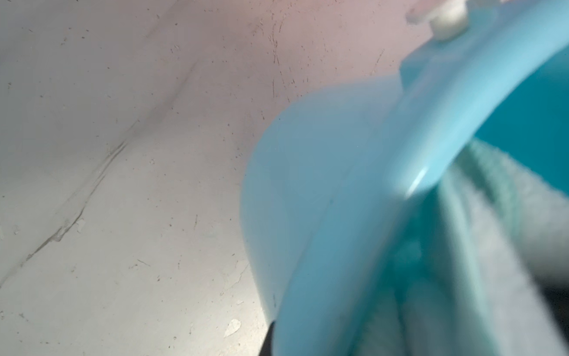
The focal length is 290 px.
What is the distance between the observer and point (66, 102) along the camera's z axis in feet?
0.904

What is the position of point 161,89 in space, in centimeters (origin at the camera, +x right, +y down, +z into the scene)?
(-12.0, -8.2, 29.7)

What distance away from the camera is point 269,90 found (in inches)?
12.82

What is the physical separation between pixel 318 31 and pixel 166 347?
0.353 meters

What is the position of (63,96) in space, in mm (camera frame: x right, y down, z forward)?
(-195, -69, 275)

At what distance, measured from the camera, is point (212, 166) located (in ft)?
0.997

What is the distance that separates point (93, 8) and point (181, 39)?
7.8cm

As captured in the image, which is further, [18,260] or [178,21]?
[178,21]

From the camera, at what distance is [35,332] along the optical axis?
0.258 meters

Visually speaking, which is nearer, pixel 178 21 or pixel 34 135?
pixel 34 135

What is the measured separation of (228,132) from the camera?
1.019ft

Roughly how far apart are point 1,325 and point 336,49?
40.0 cm

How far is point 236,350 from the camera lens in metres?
0.297

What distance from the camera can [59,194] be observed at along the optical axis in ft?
0.883

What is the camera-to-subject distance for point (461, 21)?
0.059m

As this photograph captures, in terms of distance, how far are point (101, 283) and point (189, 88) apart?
186mm

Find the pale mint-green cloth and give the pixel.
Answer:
[526,232]
